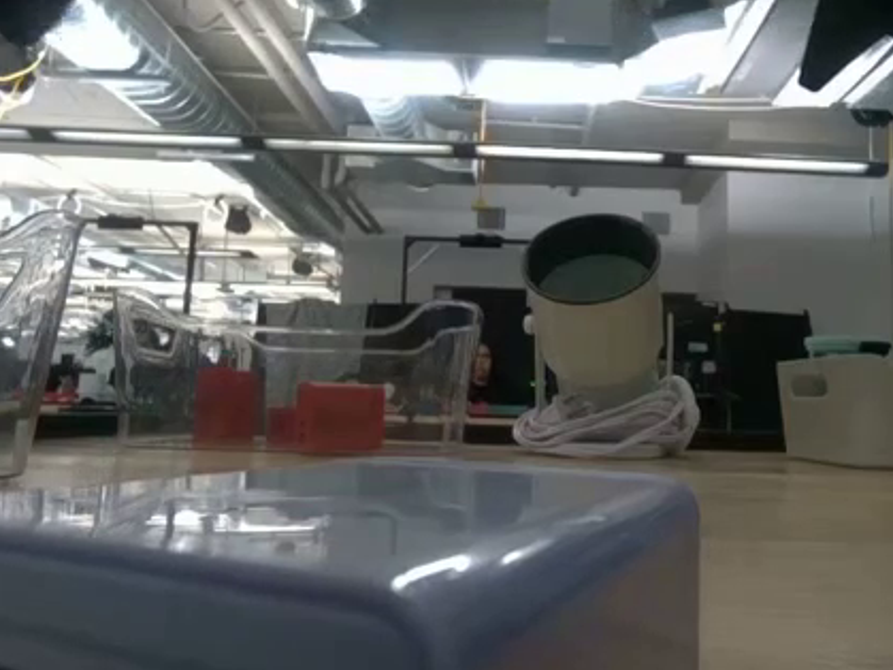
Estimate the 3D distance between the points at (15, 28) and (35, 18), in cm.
1.9
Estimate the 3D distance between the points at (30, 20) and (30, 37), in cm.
1.0
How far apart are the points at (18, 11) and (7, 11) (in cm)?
0.6
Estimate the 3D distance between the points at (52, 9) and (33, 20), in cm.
2.2
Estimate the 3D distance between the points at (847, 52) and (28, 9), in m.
0.37
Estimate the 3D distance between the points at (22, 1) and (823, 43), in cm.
36.0
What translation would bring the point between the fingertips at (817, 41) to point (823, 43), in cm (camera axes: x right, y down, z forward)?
1.7, -1.4, 3.4
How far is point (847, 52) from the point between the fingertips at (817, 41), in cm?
4.2
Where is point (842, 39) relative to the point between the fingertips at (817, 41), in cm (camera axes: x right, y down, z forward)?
2.6, -1.5, 3.3
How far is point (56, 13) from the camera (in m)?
0.30
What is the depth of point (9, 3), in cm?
30.2
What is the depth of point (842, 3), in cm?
33.7
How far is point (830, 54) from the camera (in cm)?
33.2
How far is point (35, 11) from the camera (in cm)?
30.3
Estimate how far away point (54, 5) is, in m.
0.30
